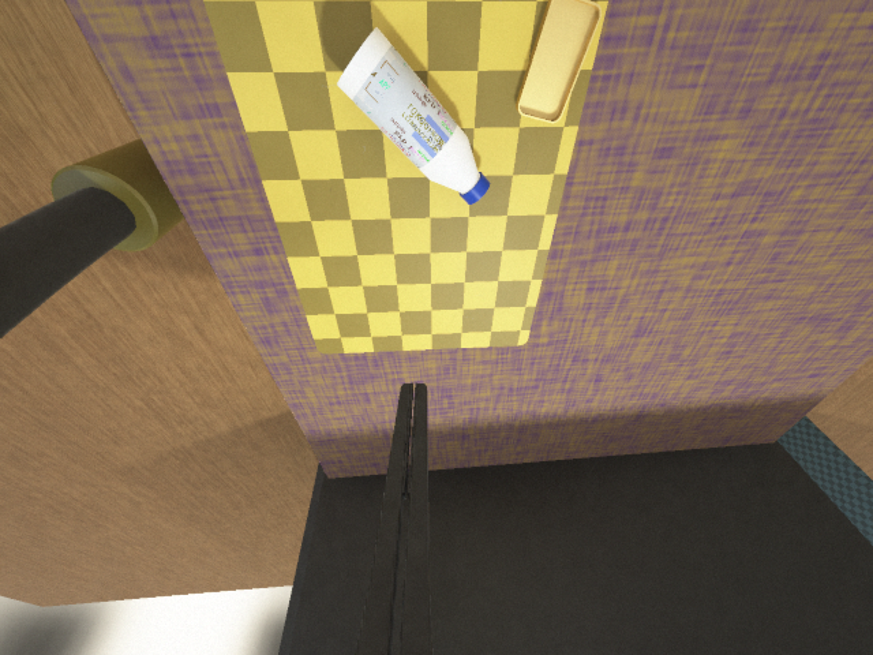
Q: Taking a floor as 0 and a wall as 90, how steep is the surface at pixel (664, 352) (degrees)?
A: 0
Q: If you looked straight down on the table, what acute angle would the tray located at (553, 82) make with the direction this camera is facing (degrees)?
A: 17
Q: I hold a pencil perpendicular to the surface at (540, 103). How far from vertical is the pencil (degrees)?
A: 0
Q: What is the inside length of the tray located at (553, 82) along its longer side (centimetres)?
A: 8.2
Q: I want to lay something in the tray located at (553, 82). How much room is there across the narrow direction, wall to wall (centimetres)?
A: 4.2
